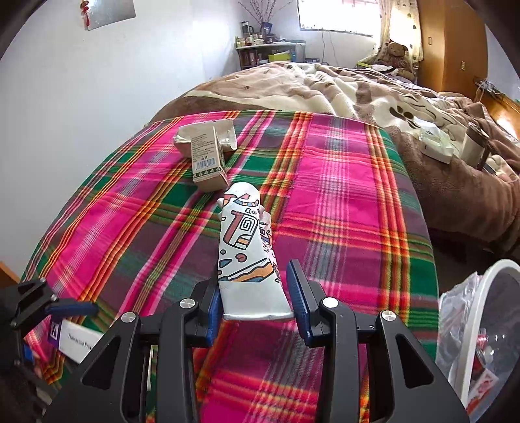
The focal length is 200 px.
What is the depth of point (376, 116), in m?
0.44
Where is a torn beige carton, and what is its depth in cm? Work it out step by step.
Position in the image: (208, 166)
Edges: (191, 161), (223, 155)
Apparent size = √((223 - 191)² + (161 - 155)²) = 33 px
Physical size ≈ 3.5 cm
Depth = focal length × physical size / apparent size = 200 × 3.5 / 33 = 21.2 cm
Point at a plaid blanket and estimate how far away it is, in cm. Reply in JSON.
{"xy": [132, 241], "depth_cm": 19.0}
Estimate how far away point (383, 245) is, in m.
0.15
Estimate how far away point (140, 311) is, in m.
0.14
